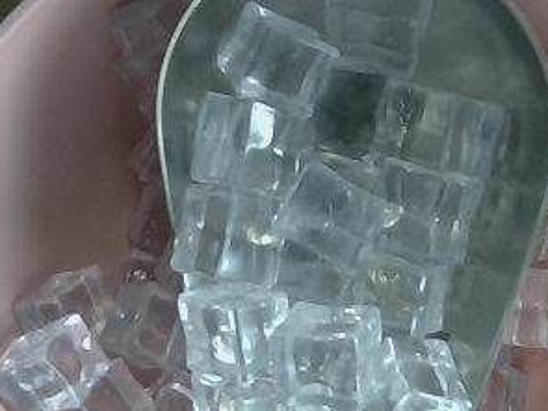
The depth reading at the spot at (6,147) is 24 centimetres.
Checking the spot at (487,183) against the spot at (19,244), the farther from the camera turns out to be the spot at (19,244).
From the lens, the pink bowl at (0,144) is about 24 centimetres away.
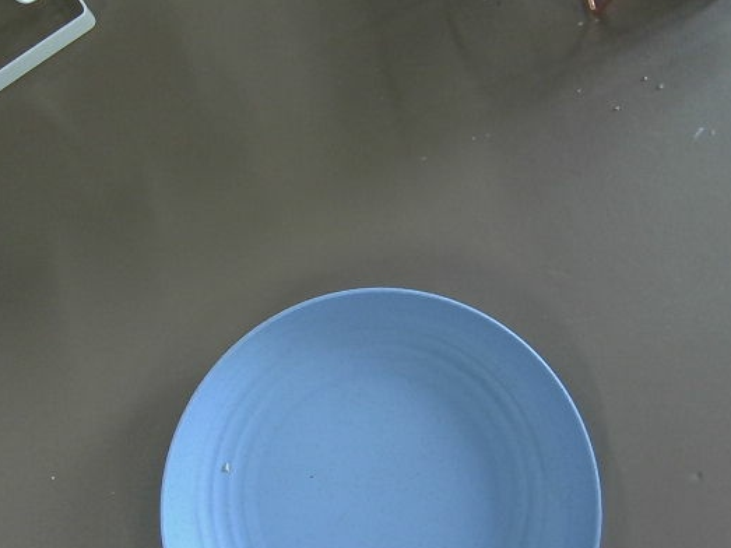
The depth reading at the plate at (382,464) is 36 centimetres.
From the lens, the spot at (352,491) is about 35 centimetres away.
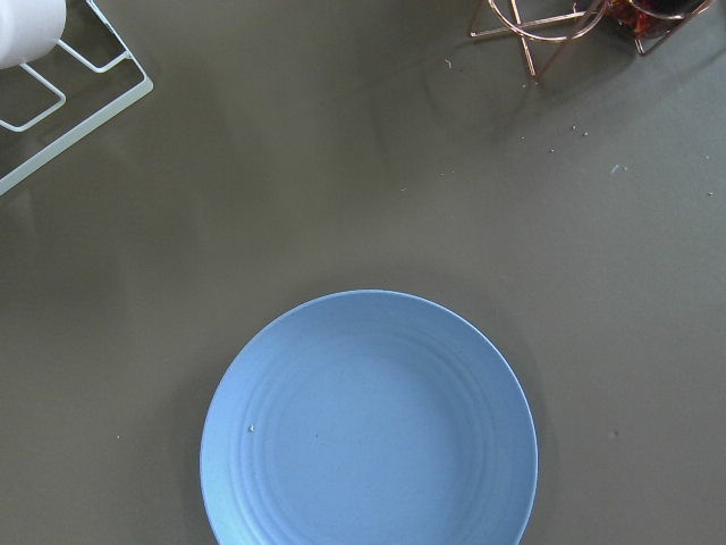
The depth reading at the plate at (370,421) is 38 centimetres.
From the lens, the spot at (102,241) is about 39 centimetres away.
